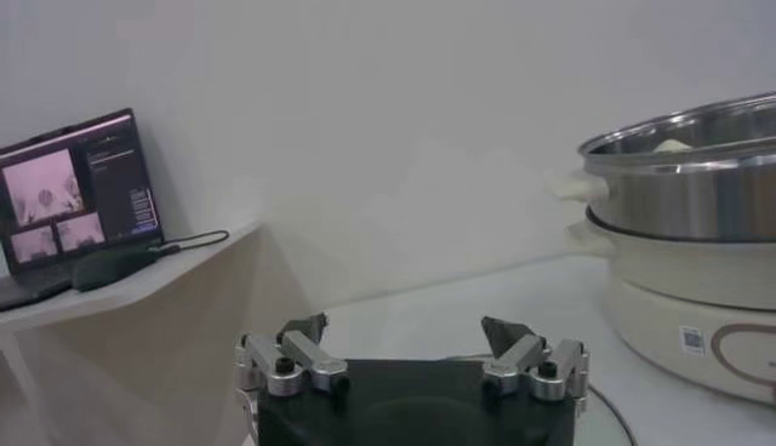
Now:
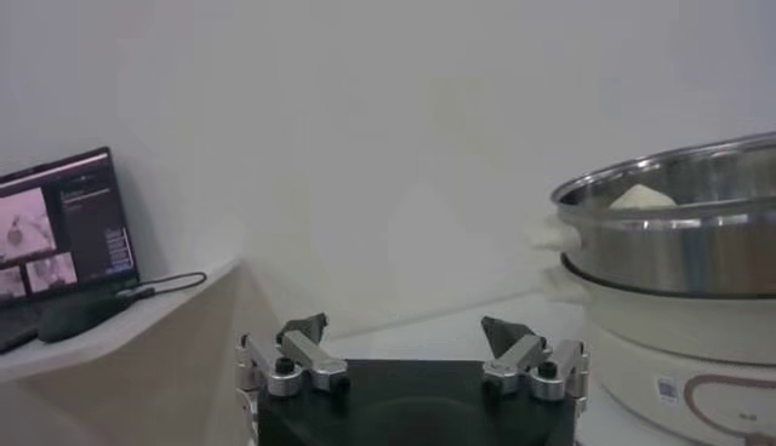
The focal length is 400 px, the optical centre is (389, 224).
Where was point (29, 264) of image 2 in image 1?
[59, 224]
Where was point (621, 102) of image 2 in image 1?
[653, 59]
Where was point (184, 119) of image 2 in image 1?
[205, 80]
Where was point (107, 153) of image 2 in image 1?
[130, 114]
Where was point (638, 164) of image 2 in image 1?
[671, 119]
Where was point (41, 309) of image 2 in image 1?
[73, 264]
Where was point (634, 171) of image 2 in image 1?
[667, 127]
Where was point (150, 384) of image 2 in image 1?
[176, 342]
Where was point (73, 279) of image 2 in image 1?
[101, 238]
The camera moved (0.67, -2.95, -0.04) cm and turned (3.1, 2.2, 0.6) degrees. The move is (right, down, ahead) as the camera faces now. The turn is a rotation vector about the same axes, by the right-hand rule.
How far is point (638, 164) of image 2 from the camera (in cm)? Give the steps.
Match in image 1: (671, 119)
Lens distortion: small
With the camera's turn undone = (671, 119) rotated by (-3.1, -2.2, -0.6) degrees = (644, 141)
Disparity in y = 141 − 164 = -23 px
Pixels from centre = 141 − 224 = -83 px
Depth = (focal length × move down − pixels from centre × move ahead) ÷ disparity = (400 × (-2.95) − (-83) × (-0.04)) ÷ (-23) = (-1180 − 3.32) ÷ (-23) = -1183.32 ÷ (-23) = 51.4 cm
